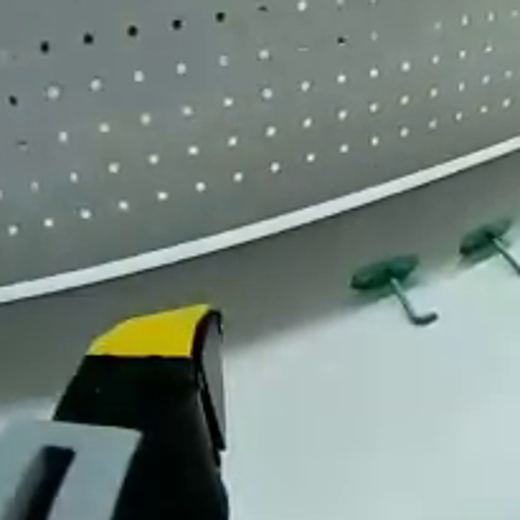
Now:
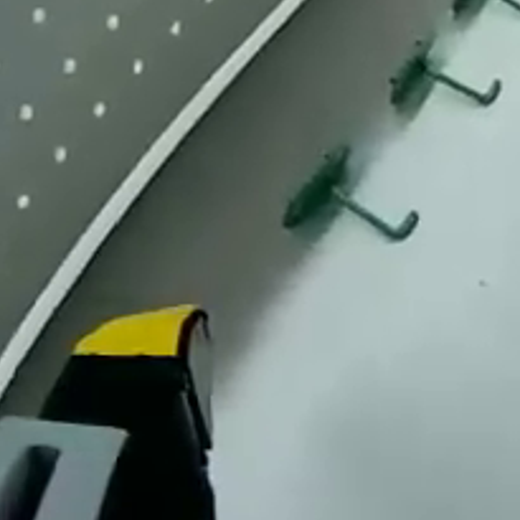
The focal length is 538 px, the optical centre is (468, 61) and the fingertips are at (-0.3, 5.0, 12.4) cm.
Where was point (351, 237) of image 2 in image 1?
[387, 311]
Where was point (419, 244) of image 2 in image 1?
[432, 335]
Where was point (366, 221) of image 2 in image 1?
[402, 307]
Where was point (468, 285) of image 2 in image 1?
[457, 375]
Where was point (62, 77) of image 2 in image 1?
[223, 145]
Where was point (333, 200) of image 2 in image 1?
[389, 287]
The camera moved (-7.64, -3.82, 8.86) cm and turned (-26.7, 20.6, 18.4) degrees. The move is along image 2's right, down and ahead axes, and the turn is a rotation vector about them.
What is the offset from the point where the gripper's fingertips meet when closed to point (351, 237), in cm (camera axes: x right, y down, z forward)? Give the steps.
In image 1: (387, 311)
Lens distortion: too large to triangulate
Depth by eye ≈ 20.4 cm
Right of the camera ≈ -4.7 cm
Down from the camera ≈ 7.0 cm
From the fingertips = (right, down, depth) − fingertips = (-4.7, 7.0, 20.4) − (-0.3, 5.0, 12.4) = (-4.4, 2.0, 8.0) cm
Is that point where the fingertips would close? no
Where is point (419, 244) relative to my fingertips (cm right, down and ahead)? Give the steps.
In image 1: (432, 335)
Lens distortion: too large to triangulate
Depth by eye ≈ 20.2 cm
Right of the camera ≈ -1.9 cm
Down from the camera ≈ 7.2 cm
From the fingertips = (right, down, depth) − fingertips = (-1.9, 7.2, 20.2) − (-0.3, 5.0, 12.4) = (-1.6, 2.2, 7.8) cm
Is that point where the fingertips would close? no
